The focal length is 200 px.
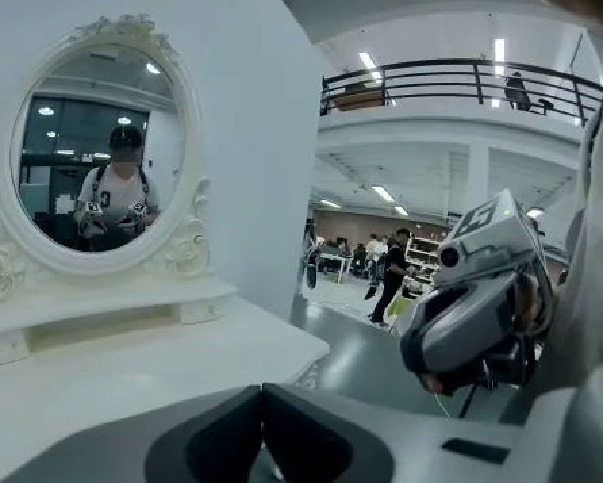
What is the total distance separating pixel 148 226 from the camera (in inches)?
19.05

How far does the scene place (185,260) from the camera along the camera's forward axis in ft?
1.802

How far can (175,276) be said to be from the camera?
0.532 meters

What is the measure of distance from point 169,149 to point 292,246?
27.39 inches

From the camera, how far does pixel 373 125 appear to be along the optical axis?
279.0cm

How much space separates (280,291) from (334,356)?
125.9 centimetres

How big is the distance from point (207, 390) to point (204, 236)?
1.508 ft

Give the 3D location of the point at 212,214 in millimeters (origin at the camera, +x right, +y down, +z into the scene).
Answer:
(-284, -97, 632)

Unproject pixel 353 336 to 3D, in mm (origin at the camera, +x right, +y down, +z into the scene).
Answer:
(672, 1125, 2330)

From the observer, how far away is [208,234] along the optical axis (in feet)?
2.057

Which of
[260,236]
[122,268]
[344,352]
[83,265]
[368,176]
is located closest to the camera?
[83,265]

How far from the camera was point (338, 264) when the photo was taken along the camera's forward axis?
581.5cm

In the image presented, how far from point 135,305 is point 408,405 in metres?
1.858

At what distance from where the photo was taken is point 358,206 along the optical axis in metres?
5.905

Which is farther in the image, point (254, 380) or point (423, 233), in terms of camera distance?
point (423, 233)

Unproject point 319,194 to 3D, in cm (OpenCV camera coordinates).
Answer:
(46.5, -118.5, 523.9)

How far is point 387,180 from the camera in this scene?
184.95 inches

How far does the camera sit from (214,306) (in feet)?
1.711

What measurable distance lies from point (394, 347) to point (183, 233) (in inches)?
99.54

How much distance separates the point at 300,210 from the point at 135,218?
0.756m

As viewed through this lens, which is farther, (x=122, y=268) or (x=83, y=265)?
(x=122, y=268)

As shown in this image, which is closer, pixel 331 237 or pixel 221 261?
pixel 221 261

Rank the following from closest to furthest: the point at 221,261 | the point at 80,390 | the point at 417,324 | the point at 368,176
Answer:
the point at 417,324 < the point at 80,390 < the point at 221,261 < the point at 368,176
